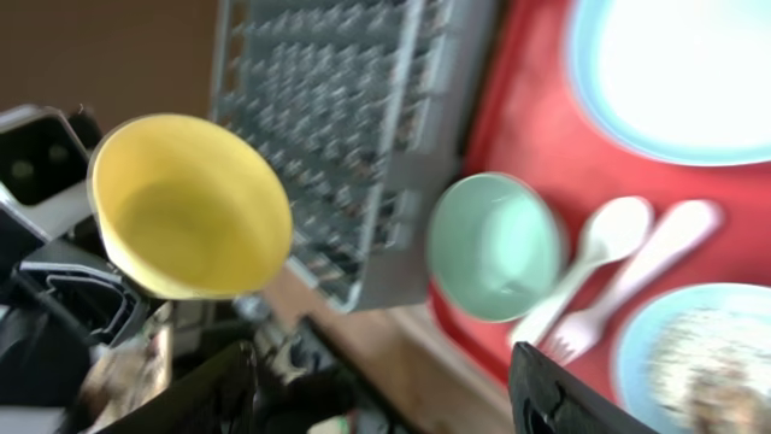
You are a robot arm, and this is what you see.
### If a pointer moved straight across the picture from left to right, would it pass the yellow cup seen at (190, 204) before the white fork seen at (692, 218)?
yes

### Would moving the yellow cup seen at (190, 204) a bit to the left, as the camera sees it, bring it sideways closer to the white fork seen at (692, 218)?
no

